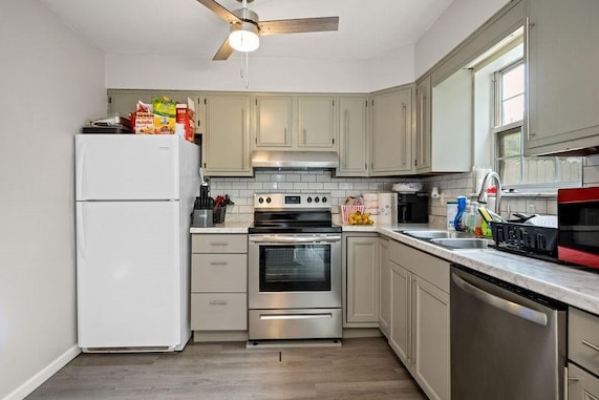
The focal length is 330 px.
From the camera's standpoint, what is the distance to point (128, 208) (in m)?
2.45

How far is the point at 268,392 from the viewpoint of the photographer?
2066 mm

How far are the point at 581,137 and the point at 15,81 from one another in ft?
9.40

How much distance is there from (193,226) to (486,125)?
2454 mm

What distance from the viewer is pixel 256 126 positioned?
3.15m

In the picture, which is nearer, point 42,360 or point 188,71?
point 42,360

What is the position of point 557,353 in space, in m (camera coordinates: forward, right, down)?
(1.00, 0.75, 0.45)

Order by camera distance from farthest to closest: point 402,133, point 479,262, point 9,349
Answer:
point 402,133, point 9,349, point 479,262

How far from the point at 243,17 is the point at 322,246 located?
5.73ft

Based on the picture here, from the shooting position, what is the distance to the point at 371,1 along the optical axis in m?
2.25

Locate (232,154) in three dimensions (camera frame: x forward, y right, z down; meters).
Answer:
(3.14, -0.64, -0.43)

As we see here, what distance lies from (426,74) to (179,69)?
2.20 metres

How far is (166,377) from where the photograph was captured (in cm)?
223

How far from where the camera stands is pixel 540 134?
57.7 inches

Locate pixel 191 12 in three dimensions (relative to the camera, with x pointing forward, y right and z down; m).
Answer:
(2.34, -0.77, -1.34)

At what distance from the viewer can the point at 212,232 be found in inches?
107

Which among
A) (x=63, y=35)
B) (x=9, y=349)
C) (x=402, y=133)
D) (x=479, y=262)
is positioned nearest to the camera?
(x=479, y=262)

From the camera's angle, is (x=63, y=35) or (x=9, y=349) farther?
(x=63, y=35)

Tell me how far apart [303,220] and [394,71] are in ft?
5.31

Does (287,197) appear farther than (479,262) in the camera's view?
Yes

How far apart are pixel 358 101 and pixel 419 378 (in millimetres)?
2346

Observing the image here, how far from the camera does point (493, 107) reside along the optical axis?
2.55 meters

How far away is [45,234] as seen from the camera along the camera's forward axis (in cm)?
219
